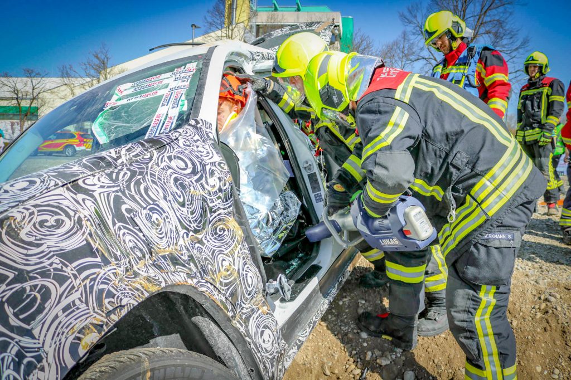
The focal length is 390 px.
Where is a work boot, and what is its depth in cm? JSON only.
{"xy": [390, 329], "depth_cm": 204.5}
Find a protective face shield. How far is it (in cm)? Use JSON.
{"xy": [360, 73], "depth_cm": 161.6}
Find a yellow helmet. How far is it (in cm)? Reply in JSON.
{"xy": [327, 84], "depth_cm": 163.1}
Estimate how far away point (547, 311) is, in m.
2.132
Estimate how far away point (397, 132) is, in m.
1.436
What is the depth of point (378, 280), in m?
2.483
